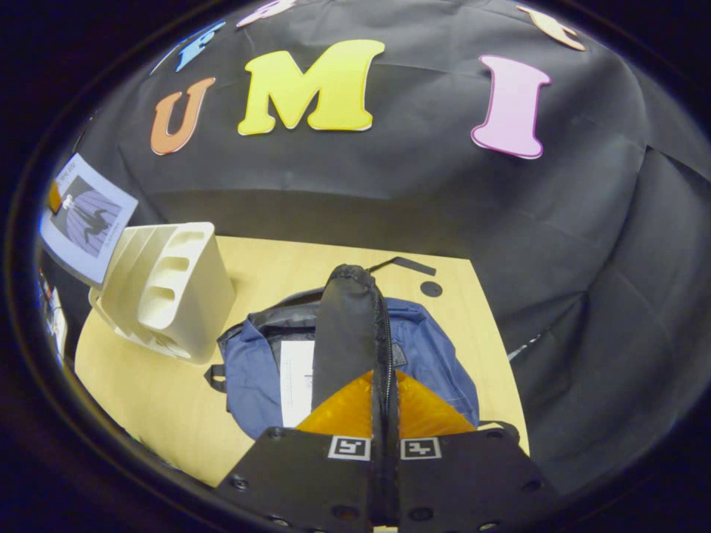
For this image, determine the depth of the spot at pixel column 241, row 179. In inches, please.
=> About 23.6 inches
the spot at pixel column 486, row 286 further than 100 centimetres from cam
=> No
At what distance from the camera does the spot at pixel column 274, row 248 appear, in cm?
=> About 70.4 centimetres
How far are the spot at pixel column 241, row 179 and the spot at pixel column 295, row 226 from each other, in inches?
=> About 9.2 inches
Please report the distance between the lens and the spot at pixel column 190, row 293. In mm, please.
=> About 338 millimetres
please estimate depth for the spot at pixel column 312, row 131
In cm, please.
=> About 49.3 centimetres
